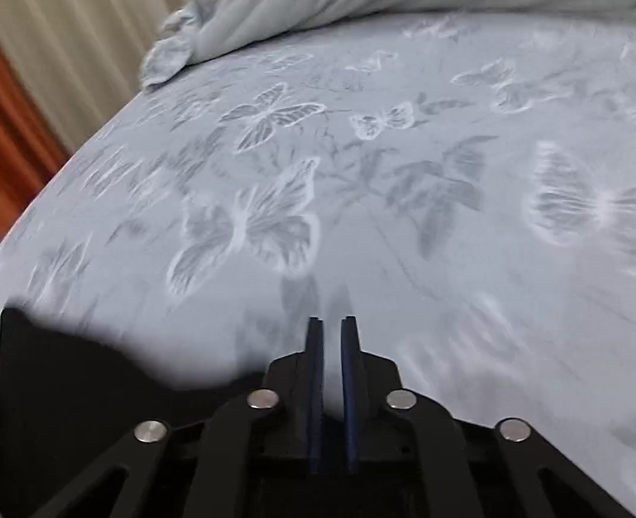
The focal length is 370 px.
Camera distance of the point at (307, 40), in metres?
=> The camera is 0.603 m from the point at (307, 40).
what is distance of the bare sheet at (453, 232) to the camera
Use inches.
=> About 9.6 in from the camera.
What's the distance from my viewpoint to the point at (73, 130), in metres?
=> Maybe 1.113 m.
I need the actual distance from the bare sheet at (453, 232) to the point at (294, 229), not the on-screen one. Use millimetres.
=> The distance is about 124 mm.
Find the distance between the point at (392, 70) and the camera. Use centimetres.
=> Looks like 42.5 cm.
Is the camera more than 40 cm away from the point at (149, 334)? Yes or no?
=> no
